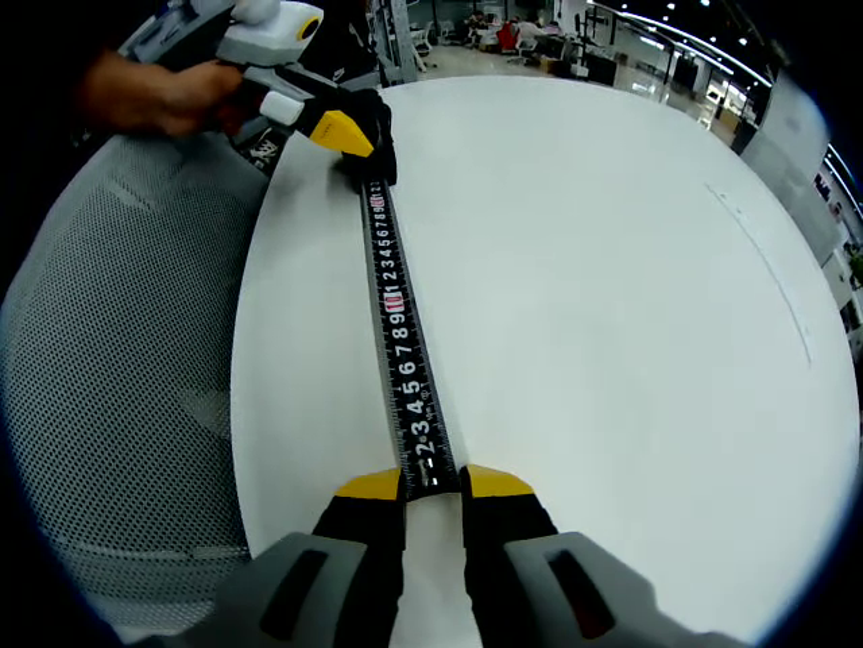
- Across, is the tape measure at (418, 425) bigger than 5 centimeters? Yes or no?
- No.
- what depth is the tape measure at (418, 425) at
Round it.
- Approx. 13 centimeters.
